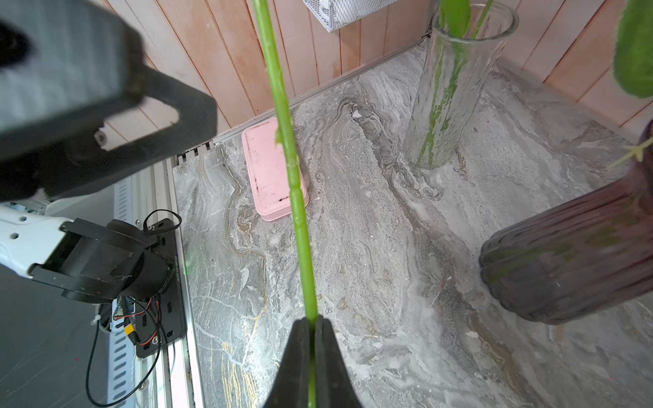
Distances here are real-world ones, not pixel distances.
the point at x=570, y=27 to the point at x=278, y=289 straight line - 26 in
camera-to-point at x=277, y=16 distance - 18 in
lens-to-point at x=341, y=242 distance - 14 in
camera-to-point at x=570, y=27 distance - 16 in
viewer distance to the point at x=278, y=289 - 13 in
the point at x=131, y=253 z distance from camera - 11 in
excess range of the point at x=129, y=293 relative to the point at x=109, y=252 - 2 in
